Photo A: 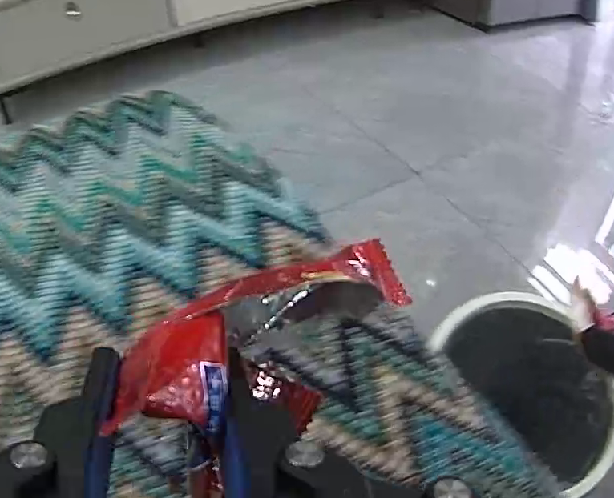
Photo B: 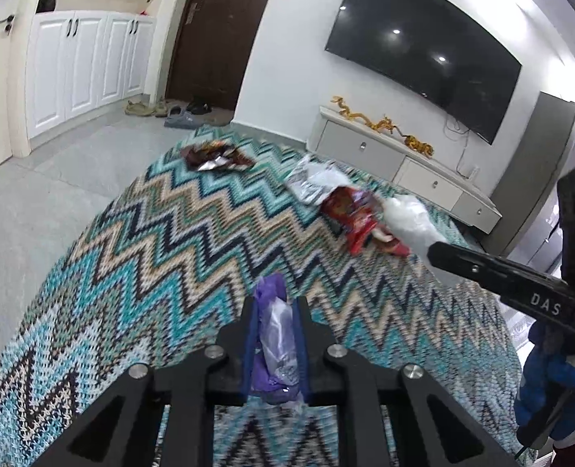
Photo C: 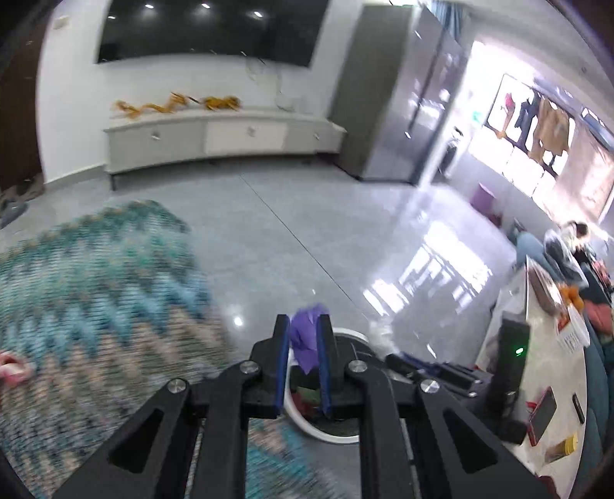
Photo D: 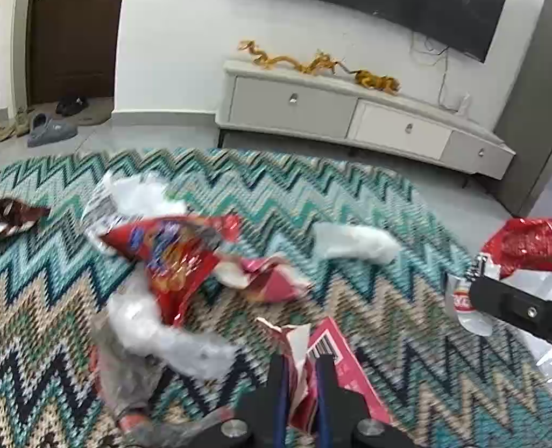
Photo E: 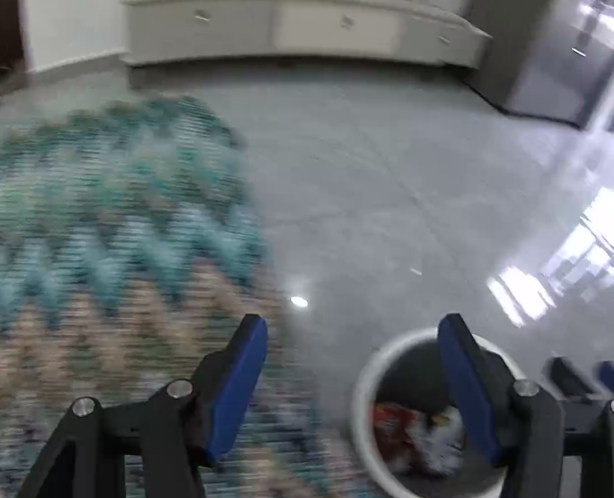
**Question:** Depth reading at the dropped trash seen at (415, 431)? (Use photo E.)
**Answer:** 45.5 centimetres.

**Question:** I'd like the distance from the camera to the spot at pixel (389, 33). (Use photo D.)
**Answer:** 154.0 centimetres.

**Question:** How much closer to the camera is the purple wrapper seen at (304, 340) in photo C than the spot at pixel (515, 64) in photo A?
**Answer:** 152.2 centimetres.

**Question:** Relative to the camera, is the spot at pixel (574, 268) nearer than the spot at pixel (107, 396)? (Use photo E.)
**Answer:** No.

